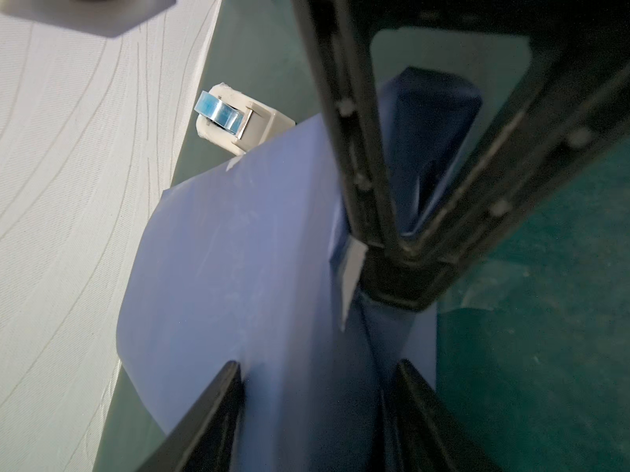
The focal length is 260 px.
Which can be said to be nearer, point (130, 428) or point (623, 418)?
point (623, 418)

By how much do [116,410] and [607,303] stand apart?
1.701 feet

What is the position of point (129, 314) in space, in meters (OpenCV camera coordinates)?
(-0.139, 0.055, 0.200)

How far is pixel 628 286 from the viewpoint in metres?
0.089

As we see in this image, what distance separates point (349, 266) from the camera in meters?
0.075

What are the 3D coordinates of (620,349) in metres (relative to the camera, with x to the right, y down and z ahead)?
(0.100, 0.035, 0.087)

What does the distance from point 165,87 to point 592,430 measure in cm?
59.8

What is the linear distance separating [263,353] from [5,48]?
50.9cm

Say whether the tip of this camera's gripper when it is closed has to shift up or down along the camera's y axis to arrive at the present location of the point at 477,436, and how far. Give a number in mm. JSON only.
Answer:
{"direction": "down", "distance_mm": 27}

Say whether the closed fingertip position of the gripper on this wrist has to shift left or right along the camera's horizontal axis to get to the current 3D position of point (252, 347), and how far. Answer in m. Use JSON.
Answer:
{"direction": "left", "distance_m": 0.021}

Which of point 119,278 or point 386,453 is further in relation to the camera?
point 119,278

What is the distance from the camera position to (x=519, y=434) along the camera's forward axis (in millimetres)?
99

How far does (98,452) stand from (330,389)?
0.507 metres

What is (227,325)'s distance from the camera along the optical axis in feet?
0.342

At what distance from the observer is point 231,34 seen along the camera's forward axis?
1.454 feet

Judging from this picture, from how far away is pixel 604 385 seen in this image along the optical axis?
88mm

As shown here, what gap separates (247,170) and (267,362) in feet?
0.275

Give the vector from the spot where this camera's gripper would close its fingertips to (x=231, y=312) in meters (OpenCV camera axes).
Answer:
(-0.033, -0.020, 0.009)

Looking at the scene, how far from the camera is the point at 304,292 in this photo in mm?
80

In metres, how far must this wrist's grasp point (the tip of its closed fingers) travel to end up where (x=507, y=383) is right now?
0.076

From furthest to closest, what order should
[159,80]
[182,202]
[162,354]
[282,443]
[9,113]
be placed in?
[159,80] → [9,113] → [182,202] → [162,354] → [282,443]

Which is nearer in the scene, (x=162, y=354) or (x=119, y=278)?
(x=162, y=354)

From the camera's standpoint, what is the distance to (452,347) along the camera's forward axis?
120 mm

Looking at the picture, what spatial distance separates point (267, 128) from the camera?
227 millimetres

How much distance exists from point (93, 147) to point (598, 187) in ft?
1.736

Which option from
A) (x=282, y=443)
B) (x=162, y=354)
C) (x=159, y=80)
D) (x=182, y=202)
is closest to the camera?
(x=282, y=443)

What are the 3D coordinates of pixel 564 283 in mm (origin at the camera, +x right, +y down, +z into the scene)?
(94, 17, 100)
